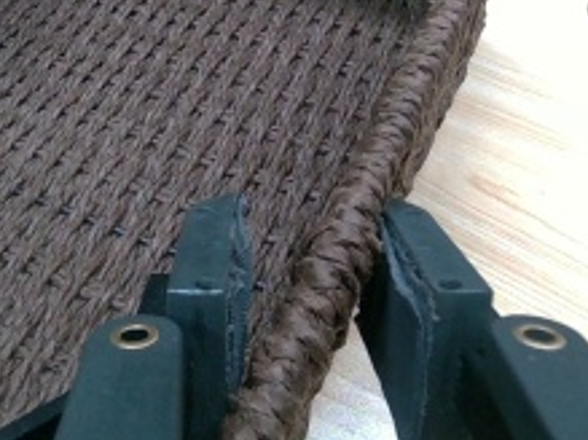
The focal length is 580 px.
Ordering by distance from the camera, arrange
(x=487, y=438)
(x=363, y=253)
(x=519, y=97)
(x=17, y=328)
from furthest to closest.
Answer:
(x=519, y=97)
(x=17, y=328)
(x=363, y=253)
(x=487, y=438)

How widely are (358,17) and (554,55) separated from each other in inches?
4.05

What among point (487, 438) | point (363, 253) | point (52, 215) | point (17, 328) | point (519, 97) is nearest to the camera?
point (487, 438)

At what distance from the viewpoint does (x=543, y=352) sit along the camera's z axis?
2.72 inches

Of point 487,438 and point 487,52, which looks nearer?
point 487,438

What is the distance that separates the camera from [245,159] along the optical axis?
22.6 centimetres

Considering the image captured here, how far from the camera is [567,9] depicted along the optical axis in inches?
12.64

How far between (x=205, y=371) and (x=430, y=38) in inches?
3.91

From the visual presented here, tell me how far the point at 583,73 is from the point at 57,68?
25.1 cm

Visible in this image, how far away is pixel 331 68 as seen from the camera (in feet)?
0.842

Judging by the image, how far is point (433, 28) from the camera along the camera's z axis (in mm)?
144

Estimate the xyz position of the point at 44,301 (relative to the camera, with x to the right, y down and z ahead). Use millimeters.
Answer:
(-84, 28, 190)

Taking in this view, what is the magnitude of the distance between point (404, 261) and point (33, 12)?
0.269 m

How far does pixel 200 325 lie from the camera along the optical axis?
75mm

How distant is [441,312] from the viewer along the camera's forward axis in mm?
75

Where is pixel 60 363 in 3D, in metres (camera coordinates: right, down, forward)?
(-0.073, 0.045, 0.177)

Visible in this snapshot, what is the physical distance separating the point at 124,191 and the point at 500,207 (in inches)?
5.88

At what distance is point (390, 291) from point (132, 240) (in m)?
0.138

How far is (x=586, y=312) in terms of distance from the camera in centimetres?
21.5

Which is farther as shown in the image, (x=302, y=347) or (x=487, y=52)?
(x=487, y=52)

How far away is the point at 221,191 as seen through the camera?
217 millimetres

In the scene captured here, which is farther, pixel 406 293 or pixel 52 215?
pixel 52 215

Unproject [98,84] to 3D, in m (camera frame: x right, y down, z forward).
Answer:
(-0.087, -0.060, 0.252)
